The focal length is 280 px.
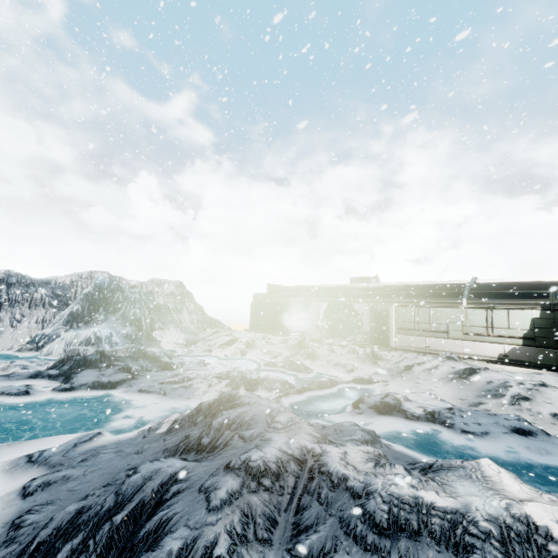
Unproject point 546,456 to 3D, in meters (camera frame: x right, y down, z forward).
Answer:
(6.51, 4.32, 6.80)

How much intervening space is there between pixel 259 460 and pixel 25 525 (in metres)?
3.33

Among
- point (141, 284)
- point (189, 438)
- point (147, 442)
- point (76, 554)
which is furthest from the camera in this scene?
point (141, 284)

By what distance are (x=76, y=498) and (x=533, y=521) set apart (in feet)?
18.1

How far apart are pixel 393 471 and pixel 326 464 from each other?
854mm

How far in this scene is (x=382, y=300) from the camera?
19.2 m

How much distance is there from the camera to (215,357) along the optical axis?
18078 millimetres

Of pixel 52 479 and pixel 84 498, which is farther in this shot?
pixel 52 479

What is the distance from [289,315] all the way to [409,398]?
569 inches

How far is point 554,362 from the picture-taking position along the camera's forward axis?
41.7ft

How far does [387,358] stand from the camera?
1602 centimetres

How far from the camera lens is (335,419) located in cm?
852

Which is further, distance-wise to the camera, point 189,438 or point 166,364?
point 166,364

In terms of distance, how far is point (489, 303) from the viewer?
49.0 feet

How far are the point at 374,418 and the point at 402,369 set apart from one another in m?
5.35

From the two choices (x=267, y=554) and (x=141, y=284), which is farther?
(x=141, y=284)

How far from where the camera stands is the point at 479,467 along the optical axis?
133 inches

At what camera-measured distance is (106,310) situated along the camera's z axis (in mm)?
21547

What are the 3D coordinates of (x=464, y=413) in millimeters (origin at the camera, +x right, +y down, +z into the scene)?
(5811, 4225, 8750)

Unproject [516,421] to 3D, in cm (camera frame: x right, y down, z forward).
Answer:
(707, 424, 830)

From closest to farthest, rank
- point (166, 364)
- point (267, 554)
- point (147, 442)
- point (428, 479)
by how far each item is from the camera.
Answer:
point (267, 554), point (428, 479), point (147, 442), point (166, 364)

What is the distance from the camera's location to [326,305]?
2100 cm

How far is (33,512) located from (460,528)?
17.5 feet
